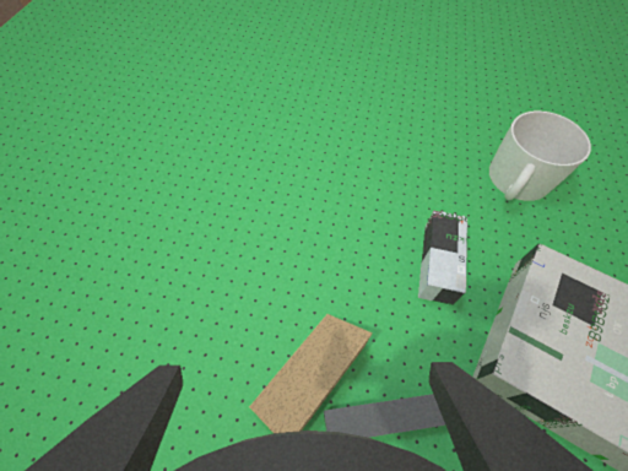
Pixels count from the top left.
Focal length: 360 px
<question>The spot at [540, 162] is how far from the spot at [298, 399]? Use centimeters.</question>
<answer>About 34.1 cm.</answer>
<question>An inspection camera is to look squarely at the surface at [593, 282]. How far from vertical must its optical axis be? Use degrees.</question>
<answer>About 0 degrees.</answer>
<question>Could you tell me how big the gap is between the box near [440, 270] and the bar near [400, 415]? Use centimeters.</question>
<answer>About 8.5 cm.</answer>
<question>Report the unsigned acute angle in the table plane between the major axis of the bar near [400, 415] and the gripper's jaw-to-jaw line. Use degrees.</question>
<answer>About 7 degrees.</answer>
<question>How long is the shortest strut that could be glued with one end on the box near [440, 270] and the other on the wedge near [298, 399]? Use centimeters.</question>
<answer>About 7.5 cm.</answer>
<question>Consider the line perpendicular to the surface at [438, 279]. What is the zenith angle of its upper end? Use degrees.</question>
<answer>About 1 degree.</answer>
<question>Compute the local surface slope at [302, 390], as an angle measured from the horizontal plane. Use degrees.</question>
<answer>About 41 degrees.</answer>
